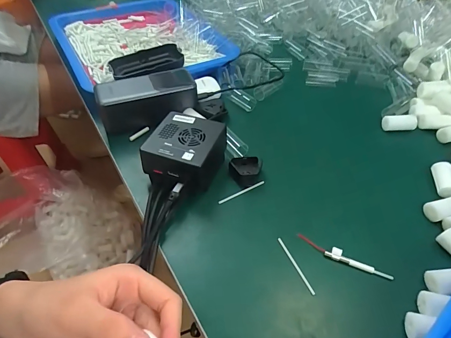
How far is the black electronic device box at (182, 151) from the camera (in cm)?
35.5
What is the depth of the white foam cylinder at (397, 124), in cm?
43.2
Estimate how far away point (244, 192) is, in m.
0.35
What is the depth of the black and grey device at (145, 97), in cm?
42.8
